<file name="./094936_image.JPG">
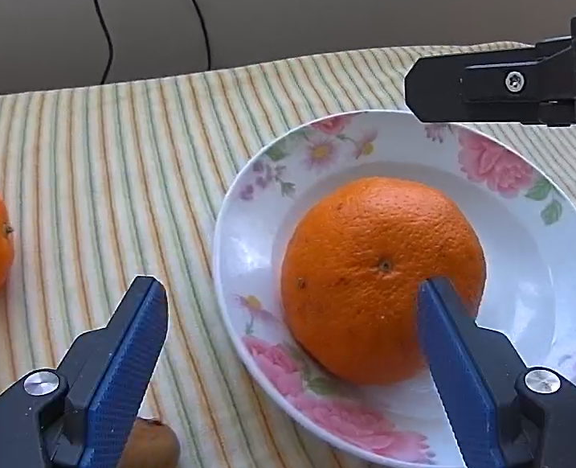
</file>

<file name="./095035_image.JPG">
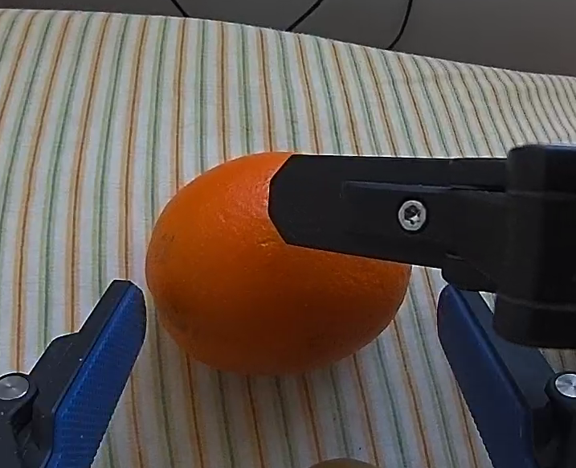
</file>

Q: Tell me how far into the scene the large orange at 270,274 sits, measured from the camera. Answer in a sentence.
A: The range from the camera to the large orange at 270,274 is 115 millimeters.
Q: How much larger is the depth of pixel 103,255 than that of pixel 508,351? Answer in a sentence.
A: Pixel 103,255 is farther from the camera than pixel 508,351 by 74 millimeters.
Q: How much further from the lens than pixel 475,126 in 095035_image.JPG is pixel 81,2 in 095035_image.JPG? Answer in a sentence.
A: The camera's distance to pixel 81,2 in 095035_image.JPG is greater than its distance to pixel 475,126 in 095035_image.JPG by 119 millimeters.
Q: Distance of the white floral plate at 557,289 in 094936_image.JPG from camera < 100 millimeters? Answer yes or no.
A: no
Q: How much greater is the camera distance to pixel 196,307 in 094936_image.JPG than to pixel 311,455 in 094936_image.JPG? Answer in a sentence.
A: Relative to pixel 311,455 in 094936_image.JPG, pixel 196,307 in 094936_image.JPG is further back by 34 millimeters.
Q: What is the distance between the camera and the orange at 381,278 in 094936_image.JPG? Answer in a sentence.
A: The image puts the orange at 381,278 in 094936_image.JPG at a depth of 154 millimeters.
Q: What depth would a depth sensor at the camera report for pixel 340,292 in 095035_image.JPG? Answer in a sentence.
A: Pixel 340,292 in 095035_image.JPG has a depth from the camera of 119 millimeters.
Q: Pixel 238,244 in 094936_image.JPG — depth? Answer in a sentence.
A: Looking through the camera, pixel 238,244 in 094936_image.JPG is about 196 millimeters away.
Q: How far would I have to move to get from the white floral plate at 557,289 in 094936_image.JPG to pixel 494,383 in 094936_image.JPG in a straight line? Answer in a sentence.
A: As the crow flies, the white floral plate at 557,289 in 094936_image.JPG to pixel 494,383 in 094936_image.JPG is 157 millimeters.
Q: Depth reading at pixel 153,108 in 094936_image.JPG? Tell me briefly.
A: Pixel 153,108 in 094936_image.JPG lies at roughly 279 millimeters from the camera.
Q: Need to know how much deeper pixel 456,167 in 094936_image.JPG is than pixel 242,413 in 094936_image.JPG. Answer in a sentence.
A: The offset in depth of pixel 456,167 in 094936_image.JPG relative to pixel 242,413 in 094936_image.JPG is 65 millimeters.
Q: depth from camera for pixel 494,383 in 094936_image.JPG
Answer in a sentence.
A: Judging by eye, pixel 494,383 in 094936_image.JPG is 79 millimeters from the camera.
